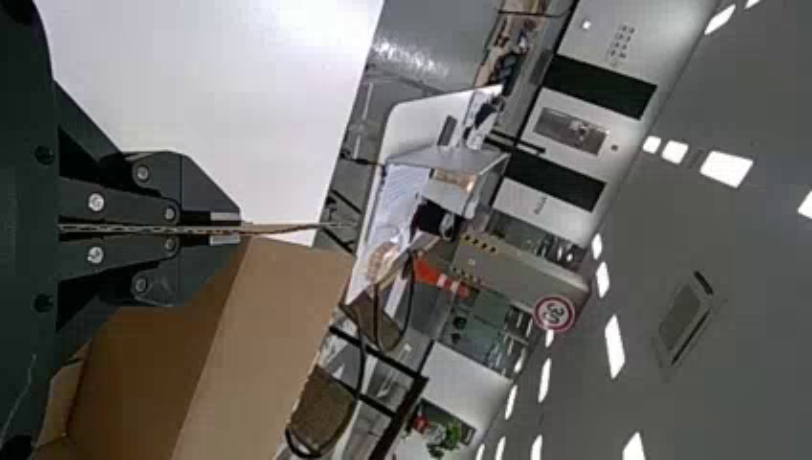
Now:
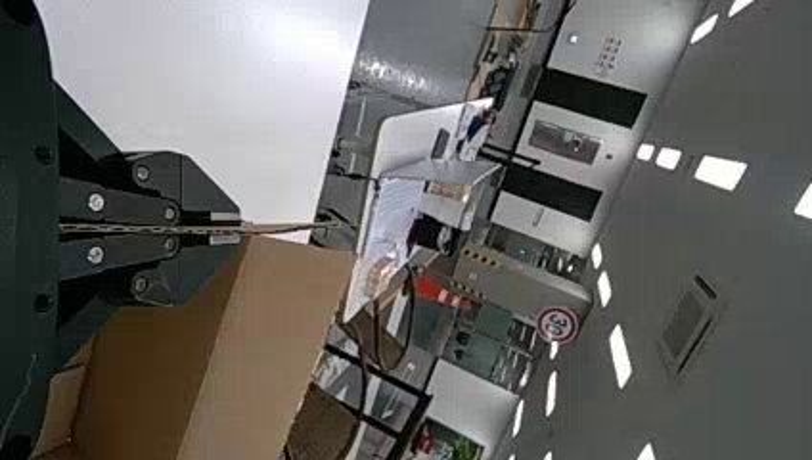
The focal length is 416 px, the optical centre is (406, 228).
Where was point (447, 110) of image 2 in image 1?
[456, 96]
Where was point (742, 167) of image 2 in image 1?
[747, 164]
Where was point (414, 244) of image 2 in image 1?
[417, 229]
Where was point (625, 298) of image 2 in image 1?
[623, 289]
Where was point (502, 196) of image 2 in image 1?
[505, 183]
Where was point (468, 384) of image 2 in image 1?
[463, 367]
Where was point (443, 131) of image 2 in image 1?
[451, 118]
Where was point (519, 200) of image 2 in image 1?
[522, 187]
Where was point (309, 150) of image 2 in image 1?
[321, 138]
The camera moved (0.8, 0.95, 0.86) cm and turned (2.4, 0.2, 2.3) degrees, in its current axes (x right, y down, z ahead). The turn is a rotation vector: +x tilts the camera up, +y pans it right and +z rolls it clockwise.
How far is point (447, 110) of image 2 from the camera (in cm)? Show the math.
In image 1: (456, 96)
Lens distortion: small
With the camera's turn undone = (456, 96) rotated by (-2.4, -0.2, -2.3) degrees = (449, 113)
Parallax in y = 113 - 110 = 3 px, too small to triangulate
Depth ≈ 132.6 cm
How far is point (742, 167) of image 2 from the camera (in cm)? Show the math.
In image 1: (747, 164)
Lens distortion: small
With the camera's turn undone = (747, 164) rotated by (-2.4, -0.2, -2.3) degrees = (740, 168)
Parallax in x = 740 - 742 = -2 px, too small to triangulate
Depth ≈ 396.2 cm
